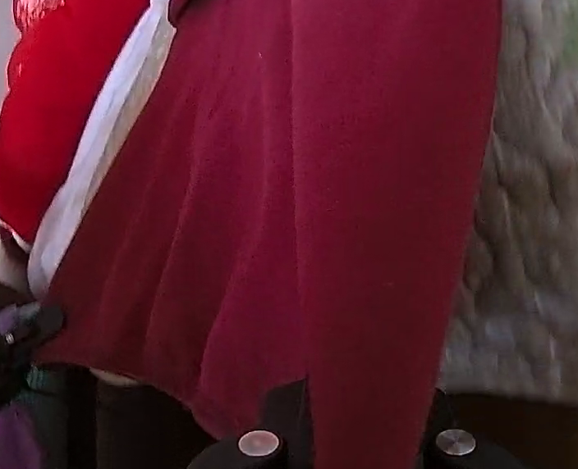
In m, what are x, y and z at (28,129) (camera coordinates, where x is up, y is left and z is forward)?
(0.151, 0.397, 0.678)

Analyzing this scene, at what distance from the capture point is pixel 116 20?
2.296 feet

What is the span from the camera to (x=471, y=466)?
0.070 m

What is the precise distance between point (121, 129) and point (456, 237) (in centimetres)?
47.3

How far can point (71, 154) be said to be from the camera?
0.717 metres

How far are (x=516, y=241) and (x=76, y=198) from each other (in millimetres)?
524

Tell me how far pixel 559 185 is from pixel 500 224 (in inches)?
0.89

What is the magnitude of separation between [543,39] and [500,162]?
0.041 meters

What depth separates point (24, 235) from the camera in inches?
28.06

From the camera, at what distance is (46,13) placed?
2.264 ft

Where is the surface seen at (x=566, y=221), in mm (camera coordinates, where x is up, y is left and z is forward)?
(3, -75, 123)

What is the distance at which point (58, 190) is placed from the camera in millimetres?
719

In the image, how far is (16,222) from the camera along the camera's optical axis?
0.697 meters

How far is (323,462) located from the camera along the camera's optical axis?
0.079 metres

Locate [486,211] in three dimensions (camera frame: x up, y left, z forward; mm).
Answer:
(7, -60, 144)

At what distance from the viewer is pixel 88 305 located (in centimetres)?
30.3
